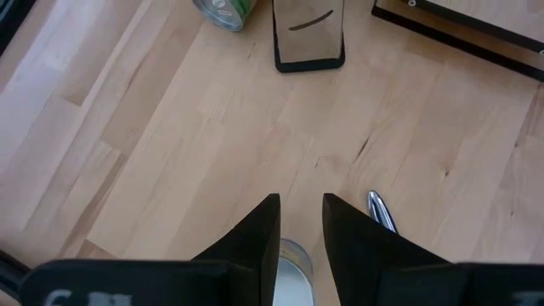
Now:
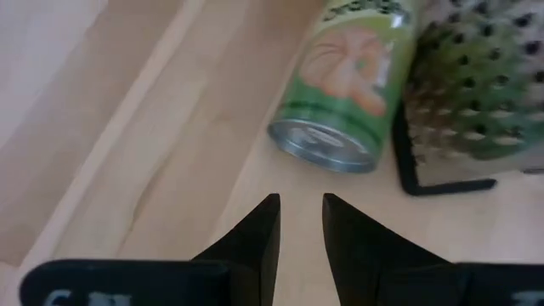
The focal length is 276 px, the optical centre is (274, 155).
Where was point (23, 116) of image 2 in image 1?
[79, 36]
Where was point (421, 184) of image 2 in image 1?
[283, 61]
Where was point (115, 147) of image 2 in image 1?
[119, 49]
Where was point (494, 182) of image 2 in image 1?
[341, 61]
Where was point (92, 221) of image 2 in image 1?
[107, 84]
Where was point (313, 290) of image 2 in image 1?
[213, 121]
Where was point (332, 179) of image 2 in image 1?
[232, 63]
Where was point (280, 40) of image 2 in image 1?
out of view
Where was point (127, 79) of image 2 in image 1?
[126, 14]
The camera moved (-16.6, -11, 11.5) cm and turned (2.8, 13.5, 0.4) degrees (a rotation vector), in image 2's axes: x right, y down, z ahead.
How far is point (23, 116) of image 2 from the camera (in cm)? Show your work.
Match in image 1: (79, 36)
Lens distortion: small
Corrected for the turn = (79, 36) rotated by (-2.8, -13.5, -0.4) degrees = (-35, 28)
Disparity in y = 28 − 116 = -88 px
Pixels from centre = 28 − 155 = -127 px
Depth = (focal length × move down − pixels from centre × move ahead) / disparity = (276 × (-11) − (-127) × 11.5) / (-88) = (-3036 − (-1460.5)) / (-88) = -1575.5 / (-88) = 17.9 cm
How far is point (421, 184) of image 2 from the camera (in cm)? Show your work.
Match in image 1: (283, 61)
Lens distortion: small
Corrected for the turn = (283, 61) rotated by (-2.8, -13.5, -0.4) degrees = (217, 74)
Disparity in x = 217 − 421 = -204 px
Pixels from centre = 217 − 274 = -57 px
Depth = (focal length × move right − pixels from centre × move ahead) / disparity = (276 × (-16.6) − (-57) × 11.5) / (-204) = (-4581.6 − (-655.5)) / (-204) = -3926.1 / (-204) = 19.2 cm
